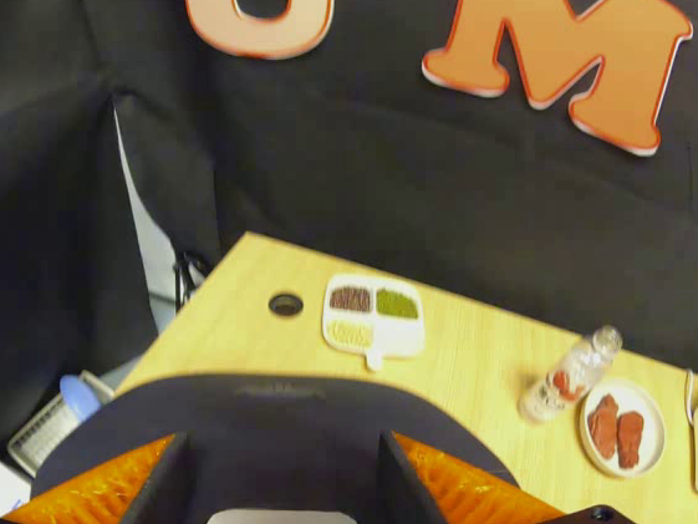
Range to the spot at pixel <505, 494>?
Answer:
9.4 centimetres
Let me know the depth of the spot at pixel <284, 128>.
Answer:
68.5 centimetres
Distance of the spot at pixel <173, 28> relative to the spot at pixel <178, 156>?
Answer:
37.8 centimetres
Check whether the distance from the camera to the spot at pixel <54, 26> exceeds 100 centimetres. Yes or no?
Answer:
no
Please tell me the depth of the spot at pixel <178, 156> as seen from the camera.
Answer:
89.9 centimetres
Pick the nearer of the spot at pixel <0, 188> and the spot at pixel <173, 28>.
Answer:
the spot at pixel <0, 188>
